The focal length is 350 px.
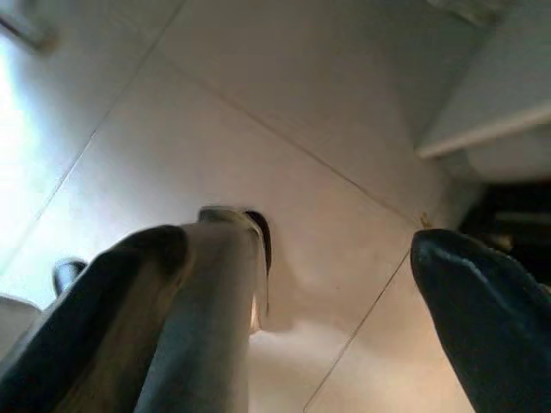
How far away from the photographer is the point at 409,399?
0.657m

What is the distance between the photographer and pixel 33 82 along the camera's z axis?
619mm

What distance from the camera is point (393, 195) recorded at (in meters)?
0.636

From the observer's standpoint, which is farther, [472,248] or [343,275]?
[343,275]

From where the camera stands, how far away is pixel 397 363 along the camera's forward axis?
25.63 inches

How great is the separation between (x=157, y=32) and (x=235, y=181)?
30.8cm

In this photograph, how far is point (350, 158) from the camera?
0.632 meters

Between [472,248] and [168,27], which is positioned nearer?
[472,248]

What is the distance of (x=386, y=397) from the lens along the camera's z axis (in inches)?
25.79

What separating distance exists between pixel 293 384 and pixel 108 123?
594 mm

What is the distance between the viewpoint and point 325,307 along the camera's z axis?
0.642m

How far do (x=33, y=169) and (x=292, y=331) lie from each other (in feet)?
1.855

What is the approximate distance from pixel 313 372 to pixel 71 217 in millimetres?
538

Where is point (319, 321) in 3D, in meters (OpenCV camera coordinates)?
(0.081, 0.212, 0.643)

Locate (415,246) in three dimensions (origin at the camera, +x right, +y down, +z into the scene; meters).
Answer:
(0.039, 0.011, 0.097)

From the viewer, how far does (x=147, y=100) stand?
0.622m

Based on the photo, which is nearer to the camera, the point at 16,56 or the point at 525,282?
the point at 525,282

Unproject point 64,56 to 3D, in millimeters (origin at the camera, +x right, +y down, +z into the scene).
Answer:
(-385, -277, 617)

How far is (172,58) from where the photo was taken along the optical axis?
62.0cm

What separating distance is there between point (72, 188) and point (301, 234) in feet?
1.413

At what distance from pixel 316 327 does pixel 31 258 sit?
54.5cm
